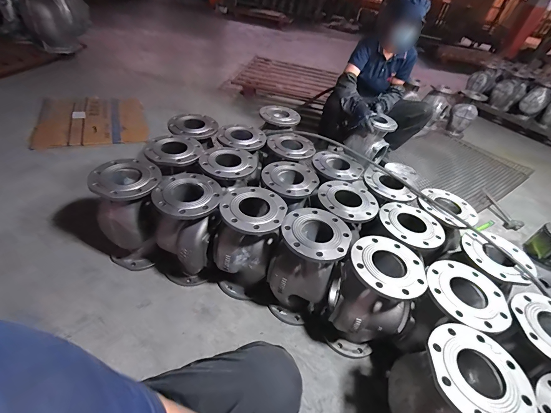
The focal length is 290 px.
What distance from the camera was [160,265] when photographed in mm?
1108

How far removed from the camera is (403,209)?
104.1 cm

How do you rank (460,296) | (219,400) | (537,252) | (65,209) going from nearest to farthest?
(219,400) < (460,296) < (65,209) < (537,252)

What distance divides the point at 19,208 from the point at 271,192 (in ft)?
3.710

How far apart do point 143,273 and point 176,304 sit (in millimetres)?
193

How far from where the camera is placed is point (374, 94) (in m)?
1.857

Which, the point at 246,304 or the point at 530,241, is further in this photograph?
the point at 530,241

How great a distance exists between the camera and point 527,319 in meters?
0.754

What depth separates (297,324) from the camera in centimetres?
102.7

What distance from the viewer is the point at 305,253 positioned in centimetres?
80.2

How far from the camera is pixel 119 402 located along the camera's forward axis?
224 mm

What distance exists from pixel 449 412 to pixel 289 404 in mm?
429

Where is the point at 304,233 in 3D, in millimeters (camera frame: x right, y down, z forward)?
(93, 85, 907)

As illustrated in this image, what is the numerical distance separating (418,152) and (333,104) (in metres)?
0.988

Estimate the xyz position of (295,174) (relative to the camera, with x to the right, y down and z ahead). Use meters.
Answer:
(0.077, -0.123, 1.102)

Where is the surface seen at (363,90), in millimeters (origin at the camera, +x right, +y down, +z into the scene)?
(558, -737, 1821)

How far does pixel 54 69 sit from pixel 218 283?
7.027 ft

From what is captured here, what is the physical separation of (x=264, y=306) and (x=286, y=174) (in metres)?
0.505

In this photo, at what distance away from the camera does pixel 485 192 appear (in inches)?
78.98

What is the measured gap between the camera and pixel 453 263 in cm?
87.1

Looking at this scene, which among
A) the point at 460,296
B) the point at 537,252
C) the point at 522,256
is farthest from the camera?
the point at 537,252

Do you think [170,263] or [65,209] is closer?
[170,263]

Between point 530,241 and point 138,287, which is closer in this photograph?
point 138,287
